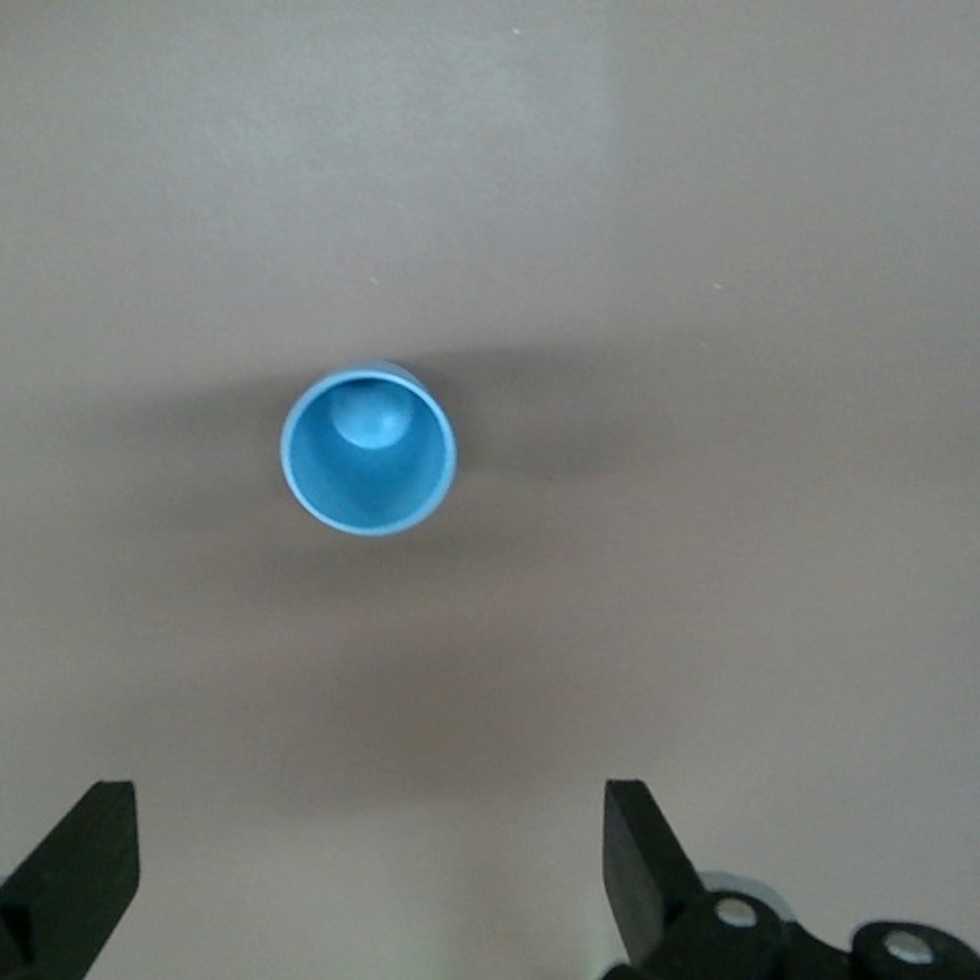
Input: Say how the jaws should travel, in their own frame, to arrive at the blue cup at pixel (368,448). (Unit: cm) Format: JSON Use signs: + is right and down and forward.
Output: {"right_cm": -2.2, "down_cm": -6.5, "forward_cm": 30.5}
